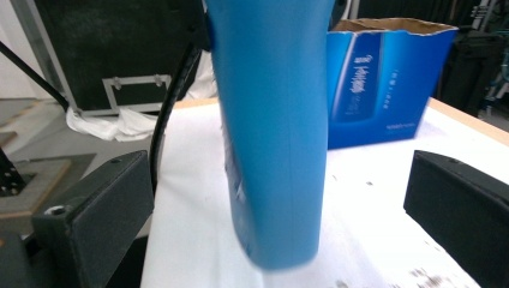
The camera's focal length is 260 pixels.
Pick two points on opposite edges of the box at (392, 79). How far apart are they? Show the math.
Physical size ≈ 19.3 cm
Endpoints: (392, 18), (392, 139)
Size in the image = 139 - 18 = 121 px
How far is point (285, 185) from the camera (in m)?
0.138
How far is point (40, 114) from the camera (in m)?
2.450
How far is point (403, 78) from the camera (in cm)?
34.7
